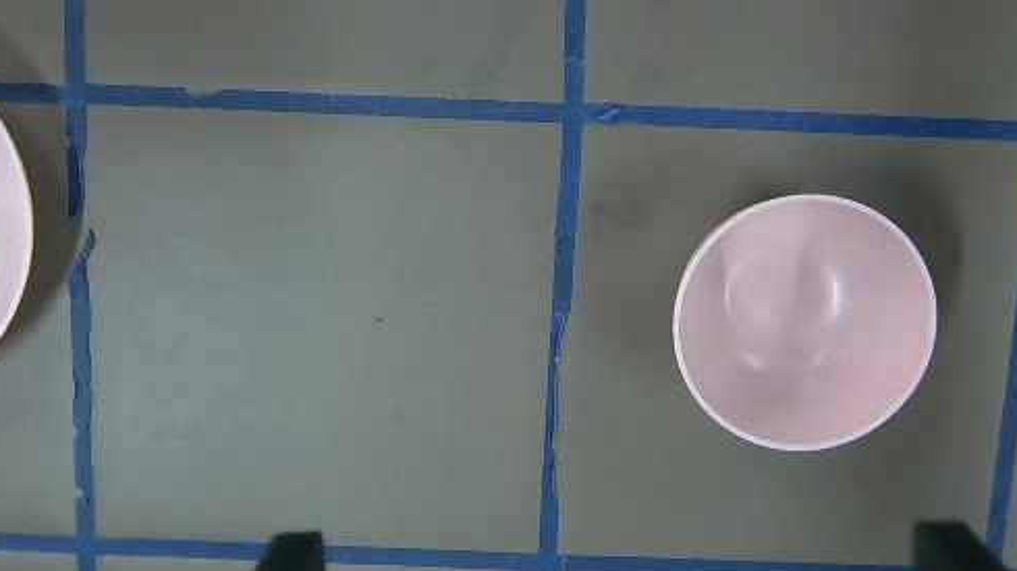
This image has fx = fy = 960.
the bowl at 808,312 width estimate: 0.12 meters.
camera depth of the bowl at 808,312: 0.50 meters.
